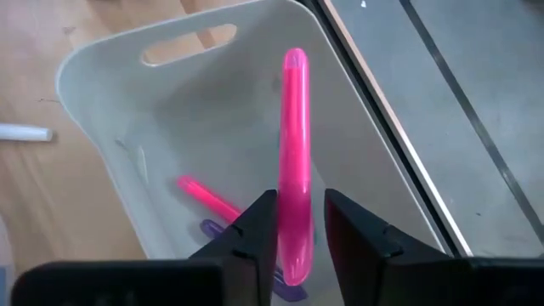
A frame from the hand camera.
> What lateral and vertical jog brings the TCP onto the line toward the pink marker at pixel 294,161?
4 mm to the left; 15 mm up
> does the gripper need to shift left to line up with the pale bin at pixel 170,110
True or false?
True
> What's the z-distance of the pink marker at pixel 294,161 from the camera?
107 mm
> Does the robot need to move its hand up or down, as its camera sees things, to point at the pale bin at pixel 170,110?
Up
